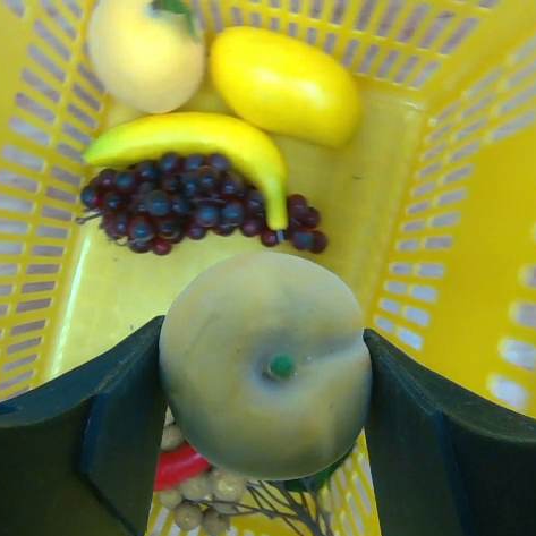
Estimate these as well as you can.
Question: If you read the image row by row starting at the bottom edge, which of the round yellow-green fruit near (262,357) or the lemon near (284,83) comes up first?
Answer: the round yellow-green fruit

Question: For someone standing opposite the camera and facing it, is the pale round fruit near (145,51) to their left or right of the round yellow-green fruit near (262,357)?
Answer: right

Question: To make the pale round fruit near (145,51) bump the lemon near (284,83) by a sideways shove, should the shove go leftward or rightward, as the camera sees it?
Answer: rightward

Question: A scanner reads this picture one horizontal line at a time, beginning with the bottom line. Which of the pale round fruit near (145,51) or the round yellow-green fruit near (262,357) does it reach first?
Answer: the round yellow-green fruit

